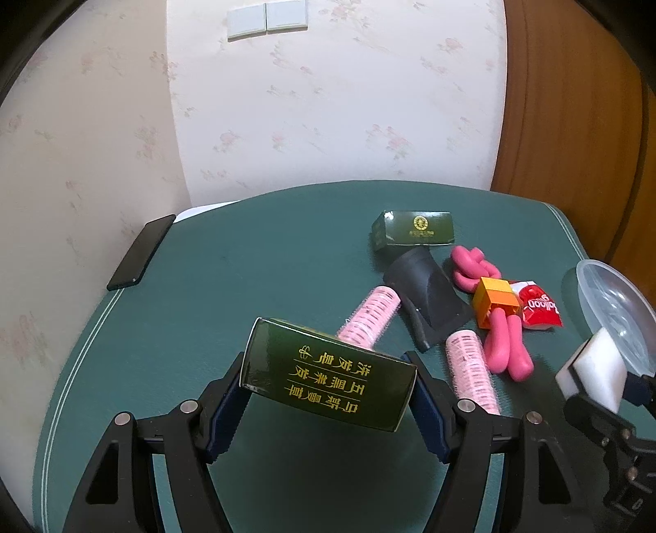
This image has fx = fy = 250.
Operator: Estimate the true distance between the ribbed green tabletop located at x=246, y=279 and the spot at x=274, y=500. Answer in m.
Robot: I'd say 0.202 m.
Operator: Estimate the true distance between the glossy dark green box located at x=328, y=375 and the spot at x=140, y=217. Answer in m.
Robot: I'd say 0.458 m.
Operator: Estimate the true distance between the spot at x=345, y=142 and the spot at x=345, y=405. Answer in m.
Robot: I'd say 0.559 m.
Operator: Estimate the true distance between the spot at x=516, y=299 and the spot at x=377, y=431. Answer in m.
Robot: I'd say 0.162 m.
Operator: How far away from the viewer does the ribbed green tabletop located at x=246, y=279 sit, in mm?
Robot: Around 249 mm.
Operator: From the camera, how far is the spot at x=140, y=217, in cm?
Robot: Its depth is about 34.8 cm.
